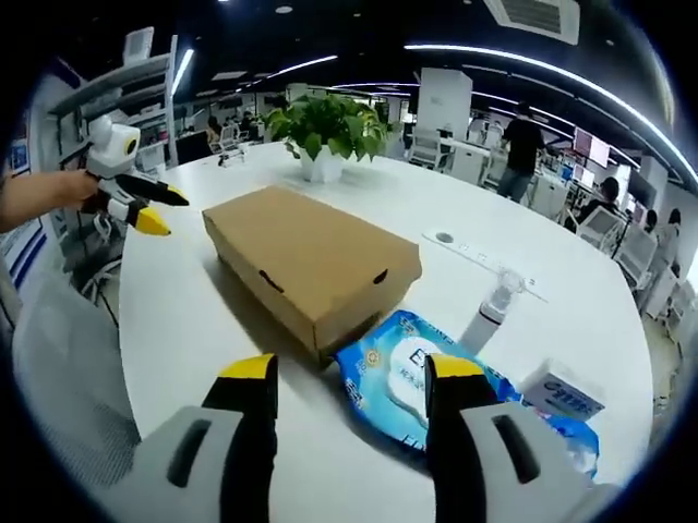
point (x=269, y=227) depth from viewpoint - 0.27 m
point (x=345, y=295)/point (x=452, y=74) farther from lens - point (x=452, y=74)
farther object (point (x=421, y=128) | point (x=452, y=82)) - point (x=452, y=82)
